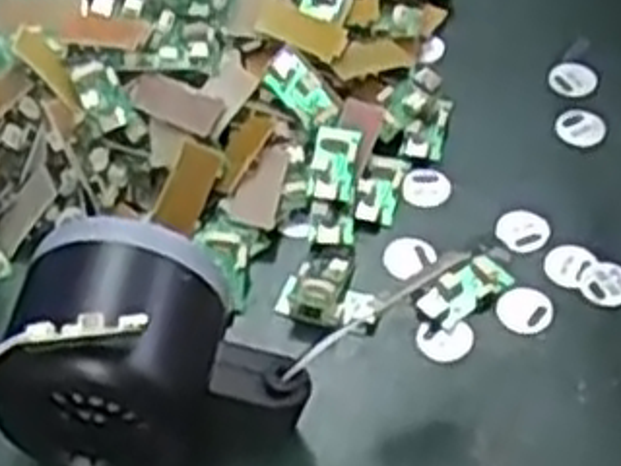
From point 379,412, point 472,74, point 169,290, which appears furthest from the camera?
point 472,74

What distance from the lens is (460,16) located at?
1.542 ft

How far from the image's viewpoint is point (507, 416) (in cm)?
36.5

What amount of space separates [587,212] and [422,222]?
0.054m

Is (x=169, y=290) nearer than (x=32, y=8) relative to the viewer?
Yes

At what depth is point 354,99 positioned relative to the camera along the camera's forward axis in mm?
431

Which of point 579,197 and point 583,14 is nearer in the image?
point 579,197

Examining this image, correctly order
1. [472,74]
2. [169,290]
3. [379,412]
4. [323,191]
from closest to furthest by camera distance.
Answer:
[169,290] < [379,412] < [323,191] < [472,74]

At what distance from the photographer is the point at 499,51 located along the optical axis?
456mm

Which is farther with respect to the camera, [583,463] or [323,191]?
[323,191]

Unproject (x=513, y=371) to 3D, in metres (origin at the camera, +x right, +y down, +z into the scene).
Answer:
(0.061, 0.041, 0.374)

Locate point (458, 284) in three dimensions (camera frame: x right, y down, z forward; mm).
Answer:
(47, 16, 392)

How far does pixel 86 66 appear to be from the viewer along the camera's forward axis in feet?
1.347

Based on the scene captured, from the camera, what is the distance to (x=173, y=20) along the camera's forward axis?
42.8 cm

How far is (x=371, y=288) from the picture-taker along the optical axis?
0.395 meters

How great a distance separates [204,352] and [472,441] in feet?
0.272

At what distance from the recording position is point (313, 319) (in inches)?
15.21

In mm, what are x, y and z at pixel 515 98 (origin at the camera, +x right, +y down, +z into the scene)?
(74, -49, 446)

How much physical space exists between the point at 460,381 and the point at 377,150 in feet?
0.325

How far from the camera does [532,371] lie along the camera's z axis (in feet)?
1.225

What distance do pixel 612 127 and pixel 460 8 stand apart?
77 millimetres

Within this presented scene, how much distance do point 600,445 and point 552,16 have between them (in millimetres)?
180

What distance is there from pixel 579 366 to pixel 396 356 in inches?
2.14
